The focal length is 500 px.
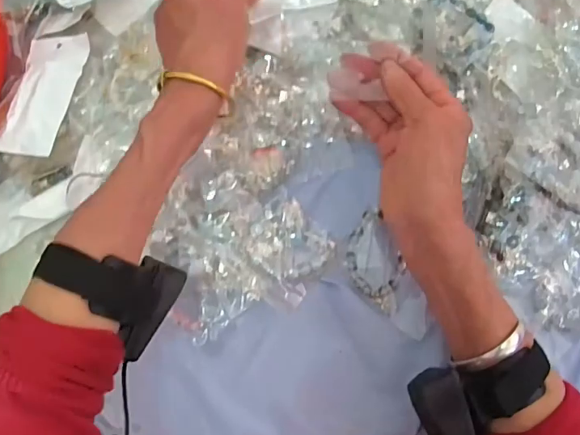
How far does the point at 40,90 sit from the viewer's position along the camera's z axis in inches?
15.63

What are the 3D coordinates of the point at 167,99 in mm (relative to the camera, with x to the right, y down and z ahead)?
(-72, -72, 285)

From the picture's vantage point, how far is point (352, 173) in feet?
1.267

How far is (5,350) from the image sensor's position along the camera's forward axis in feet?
0.738

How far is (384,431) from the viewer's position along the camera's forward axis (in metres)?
0.336

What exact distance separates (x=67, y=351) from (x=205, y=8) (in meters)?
0.222

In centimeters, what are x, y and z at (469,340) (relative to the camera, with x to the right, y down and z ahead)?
(11.6, 7.5, 29.5)

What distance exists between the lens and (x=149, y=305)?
30.3cm

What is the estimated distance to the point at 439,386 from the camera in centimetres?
28.9

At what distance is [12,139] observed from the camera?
392mm

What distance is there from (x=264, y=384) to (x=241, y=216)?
128 millimetres

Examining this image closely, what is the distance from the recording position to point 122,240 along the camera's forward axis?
0.877 ft

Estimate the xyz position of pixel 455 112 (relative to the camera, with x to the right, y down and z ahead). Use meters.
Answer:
(0.109, -0.069, 0.308)

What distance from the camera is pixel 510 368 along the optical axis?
27.8 centimetres
